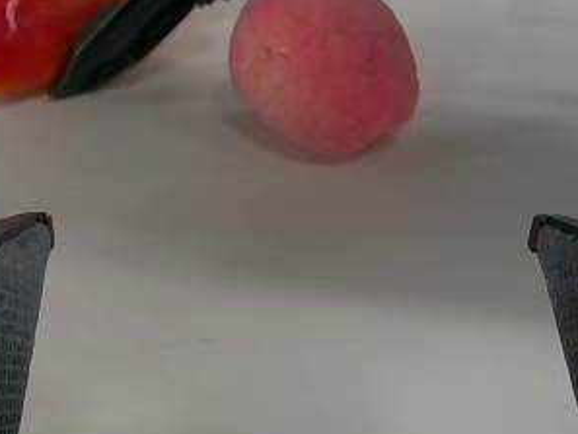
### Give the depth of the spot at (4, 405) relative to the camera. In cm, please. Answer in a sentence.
The range from the camera to the spot at (4, 405) is 8.2 centimetres.

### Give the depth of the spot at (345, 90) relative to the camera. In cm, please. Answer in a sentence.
The range from the camera to the spot at (345, 90) is 24.1 centimetres.

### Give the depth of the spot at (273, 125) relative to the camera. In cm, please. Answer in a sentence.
The range from the camera to the spot at (273, 125) is 25.9 centimetres.

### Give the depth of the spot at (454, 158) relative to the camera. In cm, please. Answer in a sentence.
The range from the camera to the spot at (454, 158) is 26.3 centimetres.

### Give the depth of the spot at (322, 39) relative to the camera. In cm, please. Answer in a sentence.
The range from the camera to the spot at (322, 39) is 23.9 centimetres.

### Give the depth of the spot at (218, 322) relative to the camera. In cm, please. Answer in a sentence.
The range from the camera to the spot at (218, 322) is 21.7 centimetres.

